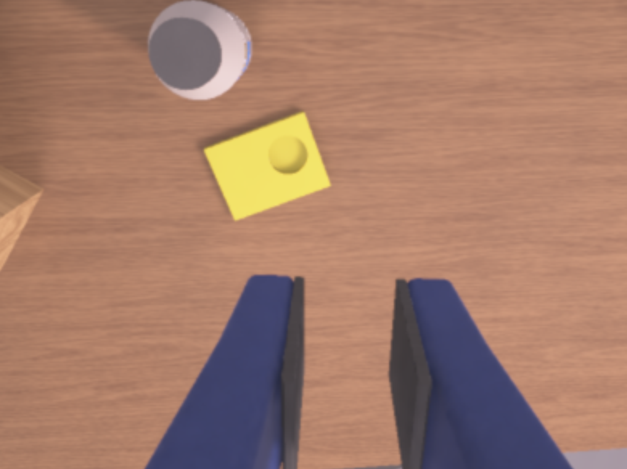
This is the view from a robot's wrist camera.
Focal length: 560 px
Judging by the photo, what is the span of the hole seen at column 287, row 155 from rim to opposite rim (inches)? 1
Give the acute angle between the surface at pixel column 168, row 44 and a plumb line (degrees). 90
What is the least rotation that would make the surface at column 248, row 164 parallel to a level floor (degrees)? 0
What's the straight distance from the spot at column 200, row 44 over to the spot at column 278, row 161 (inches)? 6
